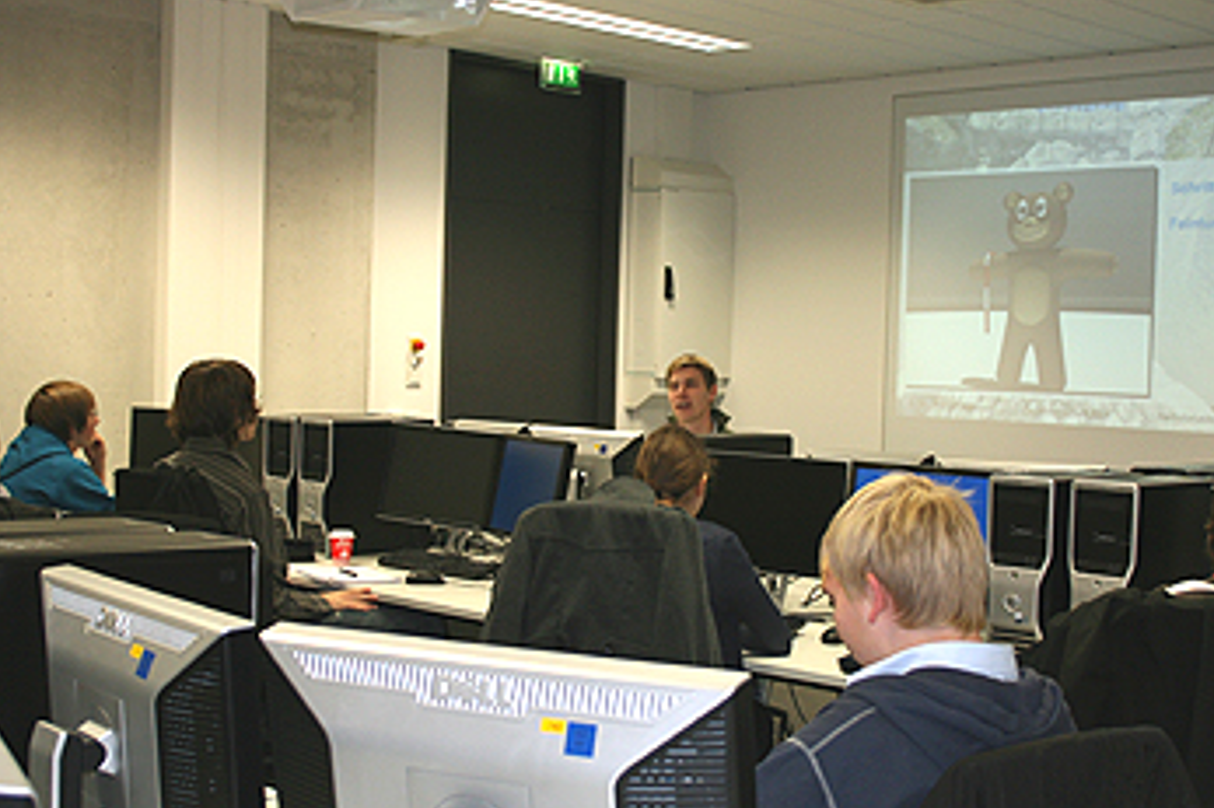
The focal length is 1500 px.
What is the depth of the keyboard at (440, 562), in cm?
505.3
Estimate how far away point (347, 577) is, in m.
4.824
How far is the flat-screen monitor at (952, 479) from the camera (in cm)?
411.3
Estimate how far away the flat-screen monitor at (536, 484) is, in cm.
482.8
